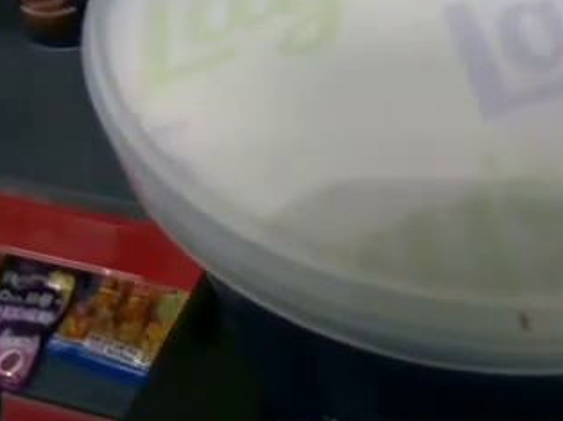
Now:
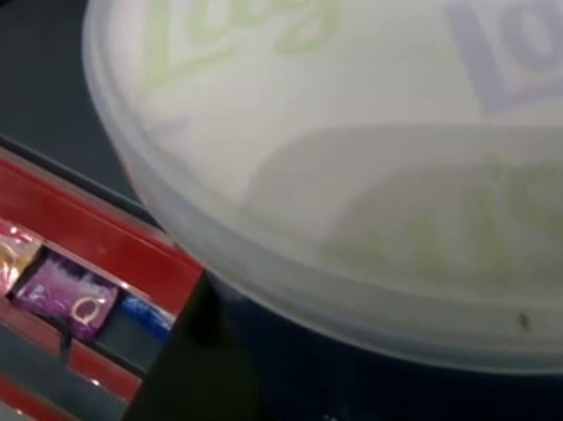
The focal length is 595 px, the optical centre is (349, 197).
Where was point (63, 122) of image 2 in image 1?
out of view
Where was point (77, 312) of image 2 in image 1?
[2, 366]
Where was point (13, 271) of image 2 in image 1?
out of view
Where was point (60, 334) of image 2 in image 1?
out of view
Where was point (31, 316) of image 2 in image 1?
out of view
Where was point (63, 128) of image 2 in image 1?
out of view
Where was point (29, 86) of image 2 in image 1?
out of view
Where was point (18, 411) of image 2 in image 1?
out of view
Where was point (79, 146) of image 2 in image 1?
out of view
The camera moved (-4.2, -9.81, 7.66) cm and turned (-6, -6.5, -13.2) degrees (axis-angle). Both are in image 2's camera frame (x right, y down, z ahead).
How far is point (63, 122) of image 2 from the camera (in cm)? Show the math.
In image 1: out of view, so can't triangulate
Estimated depth: about 33.5 cm
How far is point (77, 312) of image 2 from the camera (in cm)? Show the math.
In image 1: (2, 366)
Lens distortion: small
Corrected for the turn = (2, 366) rotated by (6, 6.5, 13.2) degrees = (72, 224)
Disparity in y = 224 - 312 = -88 px
Pixels from centre = 224 - 197 = 27 px
Depth = (focal length * move down - pixels from centre * move ahead) / disparity = (595 * (-9.81) - 27 * 7.66) / (-88) = (-5836.95 - 206.82) / (-88) = -6043.77 / (-88) = 68.7 cm
